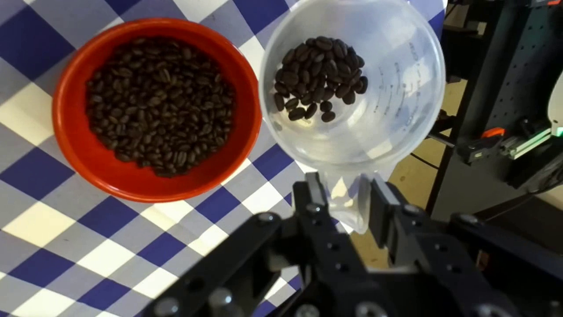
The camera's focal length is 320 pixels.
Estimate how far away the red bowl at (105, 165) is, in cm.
26.4
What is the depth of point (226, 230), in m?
0.405
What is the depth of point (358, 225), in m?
0.158
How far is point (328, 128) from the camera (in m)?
0.226
